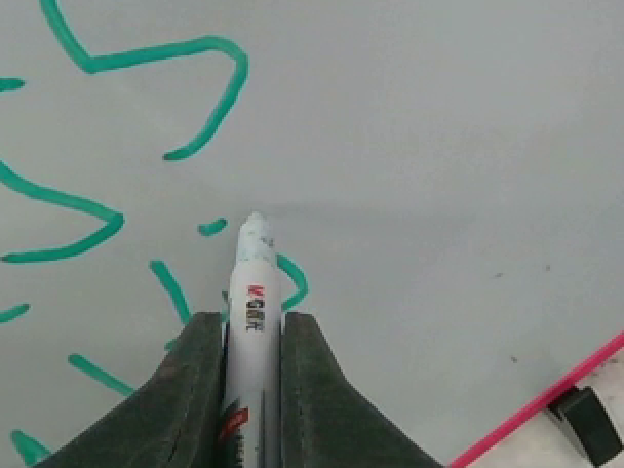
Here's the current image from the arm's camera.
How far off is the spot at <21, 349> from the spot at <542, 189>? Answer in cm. 14.2 cm
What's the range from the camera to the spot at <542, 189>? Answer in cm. 22.4 cm
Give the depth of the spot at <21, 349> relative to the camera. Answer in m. 0.184 m
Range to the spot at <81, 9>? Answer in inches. 5.8 in
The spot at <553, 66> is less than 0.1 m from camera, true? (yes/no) no
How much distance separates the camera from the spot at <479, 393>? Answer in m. 0.262 m
